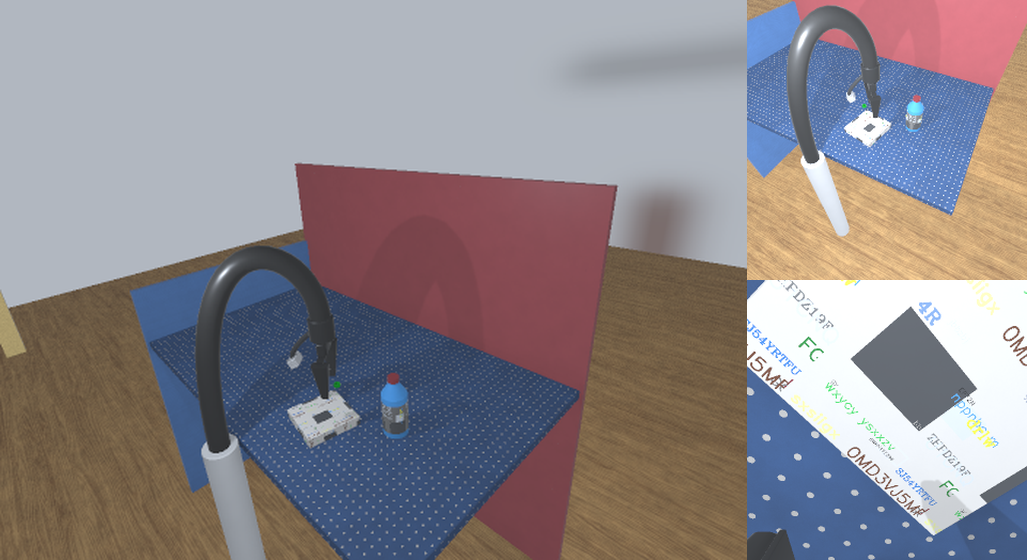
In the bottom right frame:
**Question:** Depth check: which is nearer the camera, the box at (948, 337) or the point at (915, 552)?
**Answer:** The box at (948, 337)

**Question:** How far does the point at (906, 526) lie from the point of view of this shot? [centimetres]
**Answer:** About 24.0 cm

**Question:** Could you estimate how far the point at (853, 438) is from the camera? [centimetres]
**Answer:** About 18.3 cm

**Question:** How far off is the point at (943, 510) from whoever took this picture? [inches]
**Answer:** About 7.6 in

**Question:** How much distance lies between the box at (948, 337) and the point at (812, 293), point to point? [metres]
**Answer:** About 0.058 m

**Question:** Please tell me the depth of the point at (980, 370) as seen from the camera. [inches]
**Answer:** About 6.1 in

